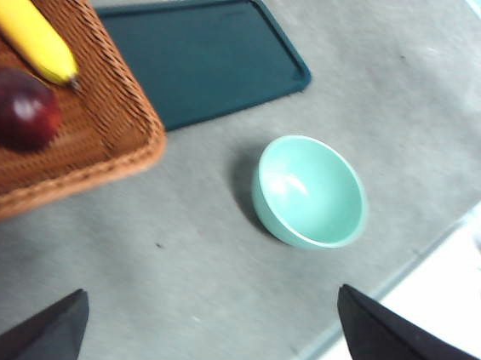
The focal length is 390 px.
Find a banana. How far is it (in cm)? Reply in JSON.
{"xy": [32, 37], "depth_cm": 33.6}
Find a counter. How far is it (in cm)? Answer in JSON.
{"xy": [191, 281], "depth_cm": 35.5}
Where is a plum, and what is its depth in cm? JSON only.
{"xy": [15, 108], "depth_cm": 28.8}
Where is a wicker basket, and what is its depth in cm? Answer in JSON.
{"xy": [105, 127], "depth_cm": 36.3}
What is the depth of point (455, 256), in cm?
49.9
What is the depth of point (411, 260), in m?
0.469
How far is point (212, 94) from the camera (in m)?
0.451
